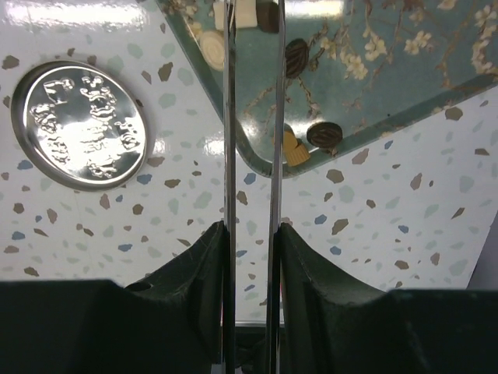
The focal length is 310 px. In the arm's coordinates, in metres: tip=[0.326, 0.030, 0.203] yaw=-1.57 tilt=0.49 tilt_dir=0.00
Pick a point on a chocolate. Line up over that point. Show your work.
Chocolate: pixel (296, 50)
Going straight down, the gripper lands at: (254, 140)
Gap right in the picture ≈ 0.038 m
Gap up in the picture ≈ 0.087 m
Picture right, in the arm's axes = (cos(yaw), sin(yaw)) = (cos(-1.57), sin(-1.57)) = (0.001, -1.000)
Picture up, in the arm's axes = (-sin(yaw), cos(yaw)) = (1.000, 0.001)
Move = gap right × picture right + gap up × picture up = 0.038 × (0.001, -1.000) + 0.087 × (1.000, 0.001) = (0.087, -0.038) m
Goal = tip + move = (0.326, 0.030) + (0.087, -0.038) = (0.413, -0.008) m
Distance to move = √(0.087² + (-0.038)²) = 0.095 m
Lined up already (within 0.02 m)? 0.095 ≥ 0.02, so no
